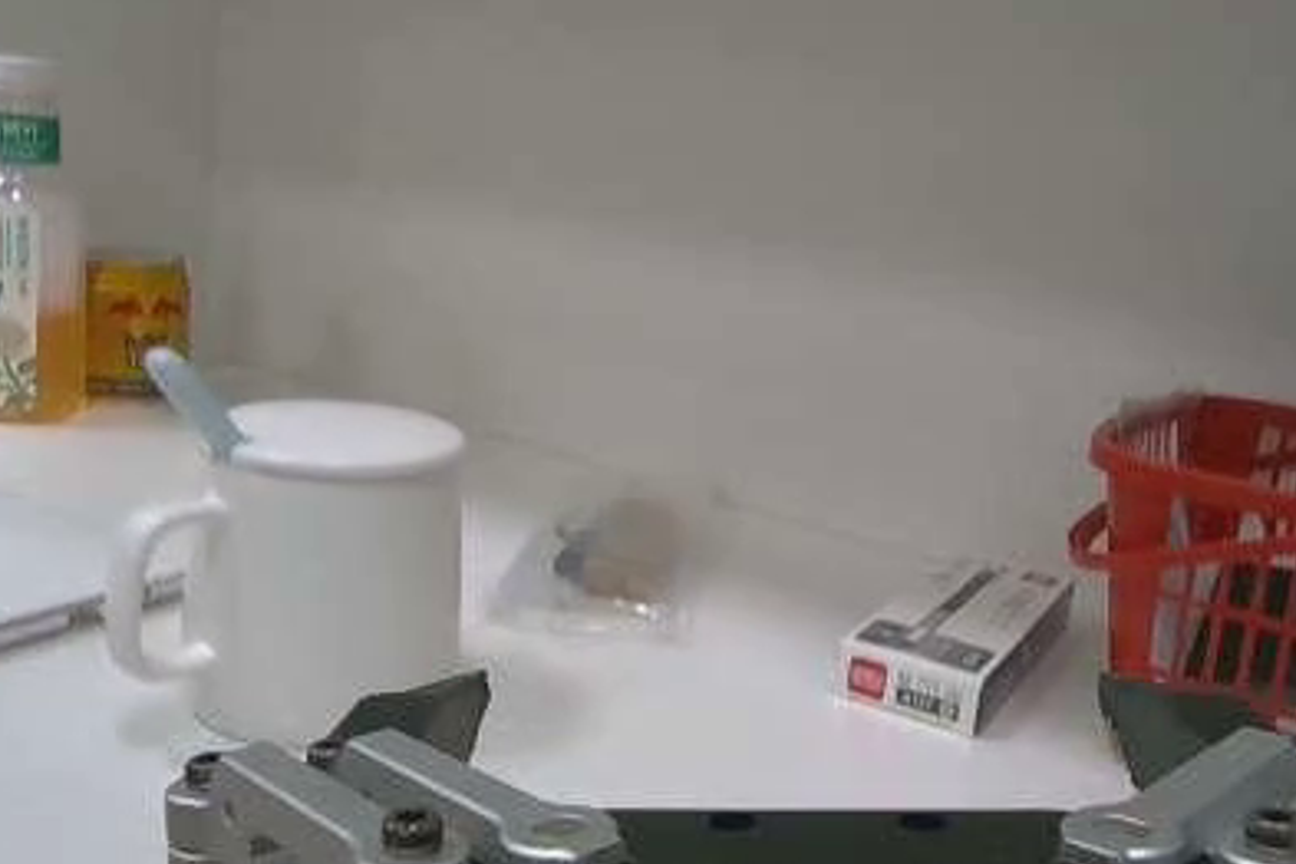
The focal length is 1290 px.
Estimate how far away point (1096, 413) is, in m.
0.616
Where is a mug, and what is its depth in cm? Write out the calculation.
Position in the image: (328, 555)
Edges: (110, 567), (457, 577)
Apparent size = sqrt((457 - 110)^2 + (577 - 567)^2) = 347 px
Actual size ≈ 10.7 cm
Distance from the camera = focal length * actual size / apparent size = 1290 * 10.7 / 347 = 39.8 cm
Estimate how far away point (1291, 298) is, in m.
0.564
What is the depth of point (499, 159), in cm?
79.6
